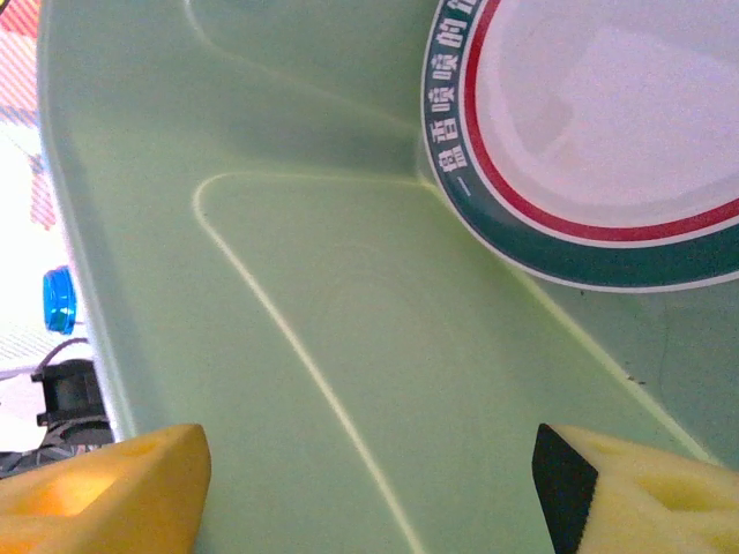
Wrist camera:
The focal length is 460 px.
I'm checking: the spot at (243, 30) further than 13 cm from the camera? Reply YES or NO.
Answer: YES.
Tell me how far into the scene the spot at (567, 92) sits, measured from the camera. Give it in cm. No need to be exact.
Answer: 18
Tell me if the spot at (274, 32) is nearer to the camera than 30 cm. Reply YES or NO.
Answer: YES.
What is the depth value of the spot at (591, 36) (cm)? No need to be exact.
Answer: 17
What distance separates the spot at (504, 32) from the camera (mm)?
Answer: 191
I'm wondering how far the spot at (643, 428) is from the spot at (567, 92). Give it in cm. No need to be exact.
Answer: 14
